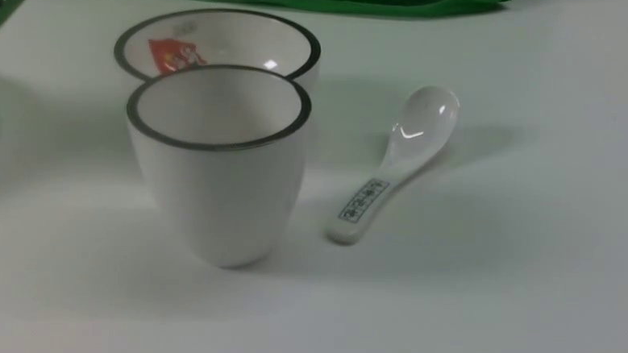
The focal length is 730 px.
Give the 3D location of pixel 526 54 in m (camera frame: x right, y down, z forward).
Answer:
(0.168, -0.097, 0.571)

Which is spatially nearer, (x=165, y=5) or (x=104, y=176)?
(x=104, y=176)

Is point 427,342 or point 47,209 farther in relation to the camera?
point 47,209

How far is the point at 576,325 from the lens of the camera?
0.32 metres

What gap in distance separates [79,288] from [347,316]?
121 mm

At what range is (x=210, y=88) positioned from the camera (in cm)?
34.8

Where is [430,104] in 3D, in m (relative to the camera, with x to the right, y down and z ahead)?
(0.070, -0.044, 0.442)

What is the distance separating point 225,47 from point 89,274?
182mm

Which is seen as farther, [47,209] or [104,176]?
[104,176]

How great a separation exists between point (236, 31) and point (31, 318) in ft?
0.73

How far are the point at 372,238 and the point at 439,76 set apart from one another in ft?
0.66

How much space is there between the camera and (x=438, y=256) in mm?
361

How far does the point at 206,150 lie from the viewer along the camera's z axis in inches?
11.32

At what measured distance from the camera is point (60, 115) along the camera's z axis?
475 millimetres

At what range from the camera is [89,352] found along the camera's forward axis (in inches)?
12.17

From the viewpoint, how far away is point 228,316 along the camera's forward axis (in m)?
0.33

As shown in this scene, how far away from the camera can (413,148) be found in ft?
1.40

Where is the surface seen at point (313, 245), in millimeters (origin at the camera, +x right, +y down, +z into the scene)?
(0, 35, 369)

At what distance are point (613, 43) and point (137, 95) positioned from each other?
0.42 meters

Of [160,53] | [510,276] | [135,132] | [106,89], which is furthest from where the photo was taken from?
[106,89]

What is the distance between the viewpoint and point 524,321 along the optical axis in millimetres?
322

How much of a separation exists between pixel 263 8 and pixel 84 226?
309mm

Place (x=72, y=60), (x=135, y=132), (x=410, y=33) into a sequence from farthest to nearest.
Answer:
1. (x=410, y=33)
2. (x=72, y=60)
3. (x=135, y=132)
